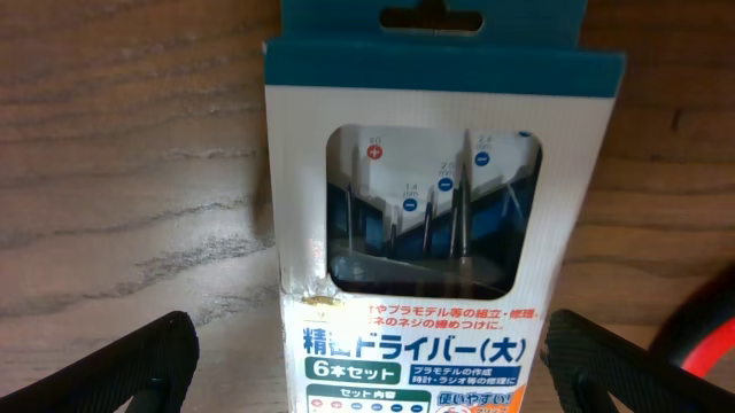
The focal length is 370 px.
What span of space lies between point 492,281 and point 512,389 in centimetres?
4.0

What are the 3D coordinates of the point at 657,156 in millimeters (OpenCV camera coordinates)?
(85, -14, 107)

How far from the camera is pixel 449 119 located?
3.17 inches

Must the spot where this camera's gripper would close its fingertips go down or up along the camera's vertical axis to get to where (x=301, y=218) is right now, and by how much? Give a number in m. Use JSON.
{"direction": "up", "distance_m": 0.032}

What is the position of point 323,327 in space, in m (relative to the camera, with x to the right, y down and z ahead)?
(-0.011, 0.034, 0.104)

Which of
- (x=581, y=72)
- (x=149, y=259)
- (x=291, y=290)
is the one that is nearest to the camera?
(x=581, y=72)

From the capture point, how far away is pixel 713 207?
114 millimetres

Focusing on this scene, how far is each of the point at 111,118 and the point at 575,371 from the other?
0.442 feet

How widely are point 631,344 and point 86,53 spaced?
0.144 metres

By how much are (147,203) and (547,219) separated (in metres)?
0.114

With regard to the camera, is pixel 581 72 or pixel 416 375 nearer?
pixel 581 72

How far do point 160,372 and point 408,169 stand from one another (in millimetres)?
76

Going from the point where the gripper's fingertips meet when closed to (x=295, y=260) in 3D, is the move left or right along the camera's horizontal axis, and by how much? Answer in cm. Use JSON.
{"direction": "left", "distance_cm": 1.7}

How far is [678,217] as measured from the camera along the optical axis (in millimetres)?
115

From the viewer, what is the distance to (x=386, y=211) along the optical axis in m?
0.104

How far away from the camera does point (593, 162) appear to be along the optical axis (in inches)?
3.34

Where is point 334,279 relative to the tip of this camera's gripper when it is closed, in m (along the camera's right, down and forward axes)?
(-0.008, -0.015, 0.004)

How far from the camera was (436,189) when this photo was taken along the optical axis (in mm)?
103

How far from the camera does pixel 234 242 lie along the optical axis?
119mm

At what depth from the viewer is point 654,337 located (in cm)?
13.4

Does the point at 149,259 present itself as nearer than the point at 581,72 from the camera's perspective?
No

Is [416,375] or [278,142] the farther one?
[416,375]

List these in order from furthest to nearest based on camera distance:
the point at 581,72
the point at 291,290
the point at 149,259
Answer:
the point at 149,259
the point at 291,290
the point at 581,72

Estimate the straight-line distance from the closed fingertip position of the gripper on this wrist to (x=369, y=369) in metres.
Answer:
0.021

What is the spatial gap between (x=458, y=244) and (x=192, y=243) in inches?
3.27

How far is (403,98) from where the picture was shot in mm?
79

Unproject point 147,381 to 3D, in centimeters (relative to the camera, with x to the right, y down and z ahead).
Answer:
(-4.5, 3.7, 7.7)
